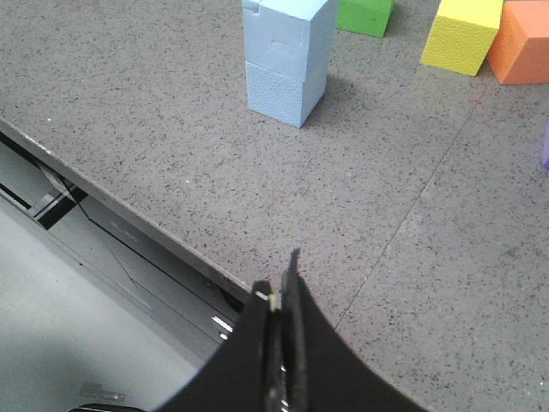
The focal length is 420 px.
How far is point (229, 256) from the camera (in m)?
0.342
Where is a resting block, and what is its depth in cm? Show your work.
Position in the image: (466, 25)
Edge pixels: (433, 22), (492, 41)
Size in the image = √((492 − 433)² + (41 − 22)²) = 62 px
True size ≈ 6.0 cm
Distance from the camera = focal length × true size ÷ size in the image = 420 × 6.0 ÷ 62 = 40.6 cm
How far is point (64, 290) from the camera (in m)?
1.179
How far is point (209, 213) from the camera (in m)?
0.364
